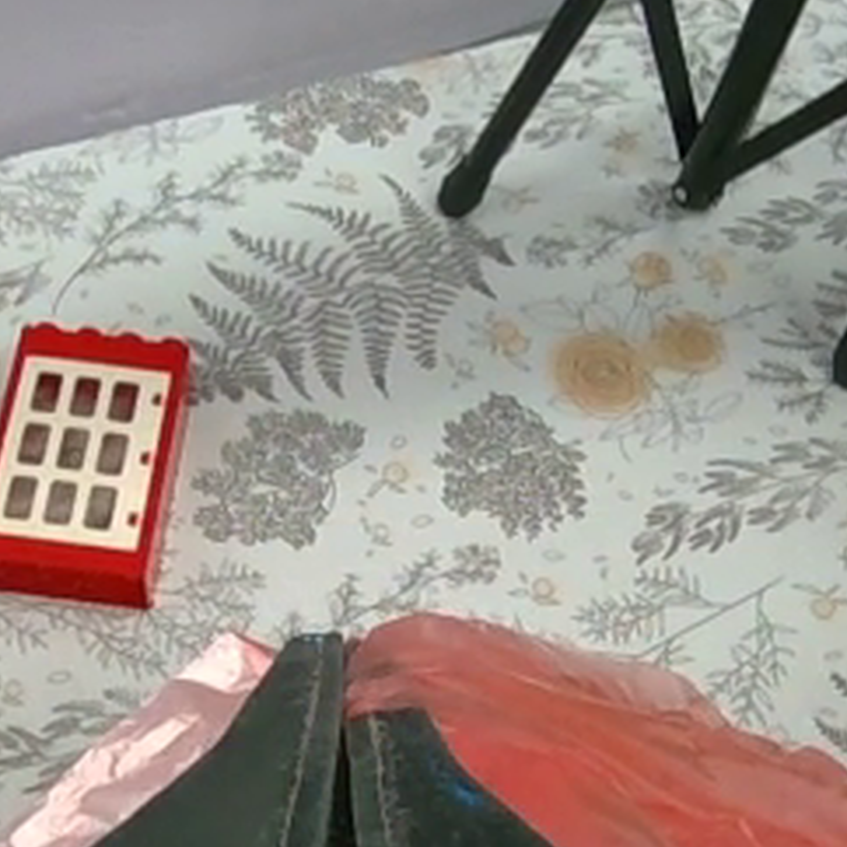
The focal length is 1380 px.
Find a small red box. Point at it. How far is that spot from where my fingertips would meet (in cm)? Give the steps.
Where the fingertips would meet: at (344, 676), depth ≈ 14.9 cm
Small red box: at (71, 523), depth ≈ 48.1 cm
Ahead = object depth − fingertip depth = 48.1 − 14.9 = 33.2 cm
Right of the fingertips ≈ -9.9 cm
Down from the fingertips ≈ -1.3 cm
Distance = √(ahead² + right² + down²) = √(33.2² + (-9.9)² + (-1.3)²) = 34.7 cm
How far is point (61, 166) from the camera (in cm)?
59.1
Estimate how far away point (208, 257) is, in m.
0.57
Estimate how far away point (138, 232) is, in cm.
57.9
